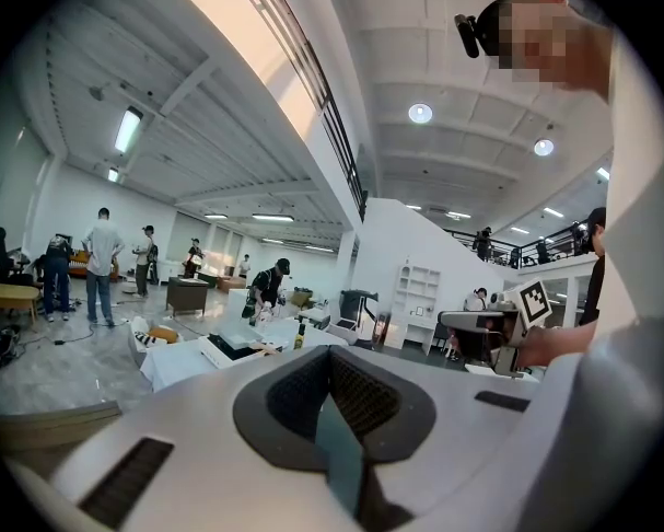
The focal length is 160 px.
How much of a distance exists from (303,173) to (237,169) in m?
1.162

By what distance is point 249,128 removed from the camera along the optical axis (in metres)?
1.402

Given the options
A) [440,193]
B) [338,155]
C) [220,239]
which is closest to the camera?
[338,155]

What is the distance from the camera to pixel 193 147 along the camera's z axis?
165.0 centimetres

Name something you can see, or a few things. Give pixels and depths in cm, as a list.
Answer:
- distant table [186, 359]: 52.3 cm

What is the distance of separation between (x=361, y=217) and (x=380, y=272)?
158.1 cm

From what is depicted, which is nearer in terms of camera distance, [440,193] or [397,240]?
[397,240]

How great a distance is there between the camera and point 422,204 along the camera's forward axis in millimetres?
7137

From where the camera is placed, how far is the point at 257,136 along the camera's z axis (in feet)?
5.012

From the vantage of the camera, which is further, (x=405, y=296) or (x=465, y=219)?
(x=465, y=219)

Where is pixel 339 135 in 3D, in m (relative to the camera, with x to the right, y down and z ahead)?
(0.138, -2.168, 2.317)

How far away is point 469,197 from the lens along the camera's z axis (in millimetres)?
5935

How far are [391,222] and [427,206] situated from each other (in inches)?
178.57

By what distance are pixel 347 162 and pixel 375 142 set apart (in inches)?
99.50

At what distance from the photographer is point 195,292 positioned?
9.753ft

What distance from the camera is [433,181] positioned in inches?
233.50

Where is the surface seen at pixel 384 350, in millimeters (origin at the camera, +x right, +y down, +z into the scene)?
(1069, 1720, 3059)

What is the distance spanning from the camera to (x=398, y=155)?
17.219 ft
